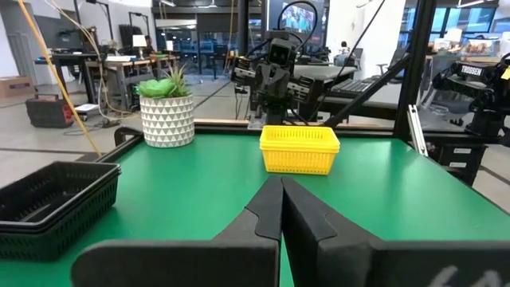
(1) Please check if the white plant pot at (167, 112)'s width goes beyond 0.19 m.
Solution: No.
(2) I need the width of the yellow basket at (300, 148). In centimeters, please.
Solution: Around 14.9 cm.
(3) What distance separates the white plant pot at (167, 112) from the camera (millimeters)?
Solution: Around 635 mm.
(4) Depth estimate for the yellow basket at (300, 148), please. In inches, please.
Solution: Around 19.7 in.
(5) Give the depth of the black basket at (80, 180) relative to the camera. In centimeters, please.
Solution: Around 41.9 cm.
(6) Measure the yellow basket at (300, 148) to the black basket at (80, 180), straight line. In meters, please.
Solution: Around 0.385 m.
